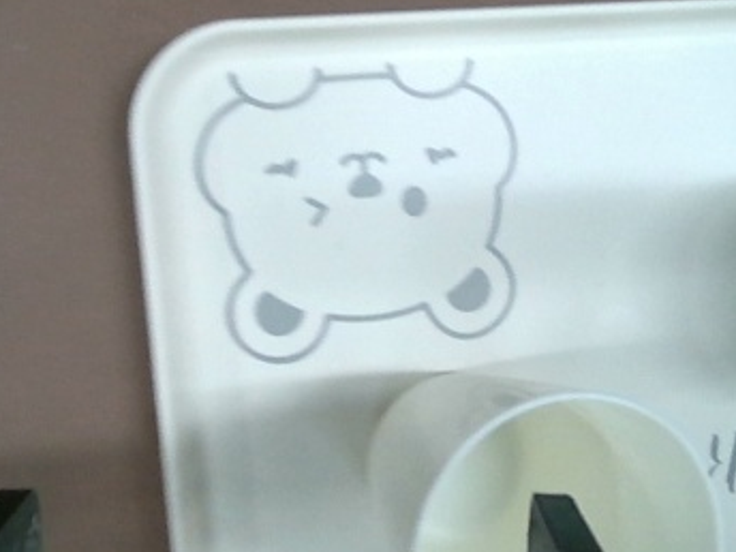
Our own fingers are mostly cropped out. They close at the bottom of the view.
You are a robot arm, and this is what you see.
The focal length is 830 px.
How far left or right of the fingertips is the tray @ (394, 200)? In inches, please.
right by 1.1

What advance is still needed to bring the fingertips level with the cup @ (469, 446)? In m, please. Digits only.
0.031

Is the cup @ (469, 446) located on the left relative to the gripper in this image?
No

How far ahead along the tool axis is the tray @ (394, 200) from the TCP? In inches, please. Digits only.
4.1

